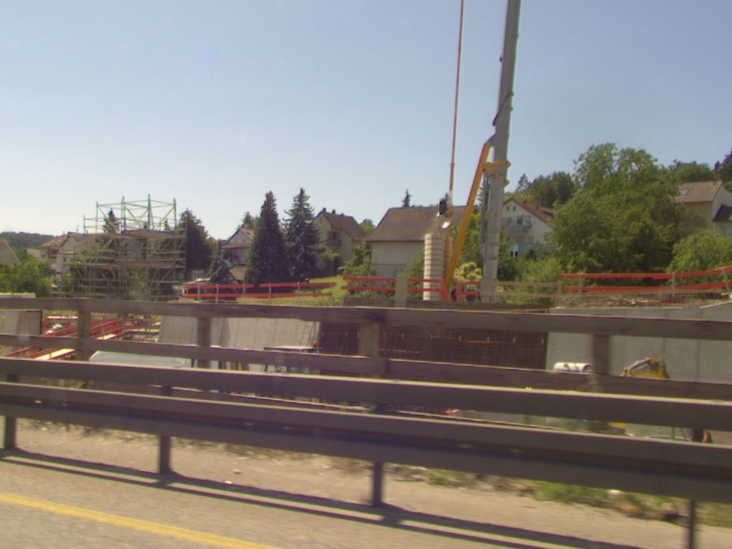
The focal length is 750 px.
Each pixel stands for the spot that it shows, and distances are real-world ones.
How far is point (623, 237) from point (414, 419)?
60.8 m

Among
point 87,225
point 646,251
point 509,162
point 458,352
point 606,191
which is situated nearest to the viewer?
point 458,352

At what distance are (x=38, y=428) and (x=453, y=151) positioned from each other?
3726 cm

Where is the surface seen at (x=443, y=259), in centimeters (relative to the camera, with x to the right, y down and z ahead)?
(411, -79, 4240)

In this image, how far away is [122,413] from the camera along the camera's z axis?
20.2 feet

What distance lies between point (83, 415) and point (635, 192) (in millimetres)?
73986

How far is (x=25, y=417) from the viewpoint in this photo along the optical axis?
21.5 feet

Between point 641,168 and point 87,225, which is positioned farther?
point 641,168

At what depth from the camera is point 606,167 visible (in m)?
81.9

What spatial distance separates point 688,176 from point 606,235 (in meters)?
22.5

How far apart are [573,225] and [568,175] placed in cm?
2024

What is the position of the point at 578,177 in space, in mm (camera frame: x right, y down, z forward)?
(22128, -9904, 84210)

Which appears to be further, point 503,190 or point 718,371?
point 503,190

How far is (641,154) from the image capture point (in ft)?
271

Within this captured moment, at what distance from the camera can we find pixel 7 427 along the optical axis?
7.05 metres

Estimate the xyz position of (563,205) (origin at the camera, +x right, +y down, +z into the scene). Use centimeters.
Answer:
(1590, -543, 6515)

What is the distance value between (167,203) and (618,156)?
52900 millimetres

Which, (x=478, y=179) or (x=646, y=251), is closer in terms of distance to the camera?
(x=478, y=179)

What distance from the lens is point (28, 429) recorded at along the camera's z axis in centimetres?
797

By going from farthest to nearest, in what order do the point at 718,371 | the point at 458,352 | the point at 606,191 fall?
the point at 606,191
the point at 458,352
the point at 718,371

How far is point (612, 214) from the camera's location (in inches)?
2847

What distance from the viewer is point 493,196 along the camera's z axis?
42.1 meters

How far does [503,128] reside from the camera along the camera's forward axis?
4207 cm
